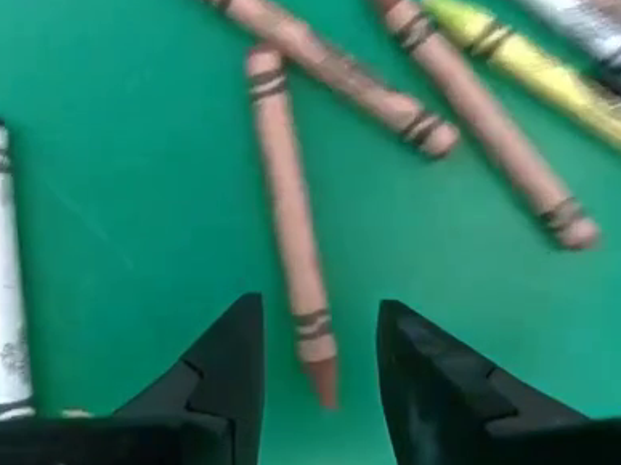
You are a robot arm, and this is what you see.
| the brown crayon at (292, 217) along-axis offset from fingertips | 2.7 cm |
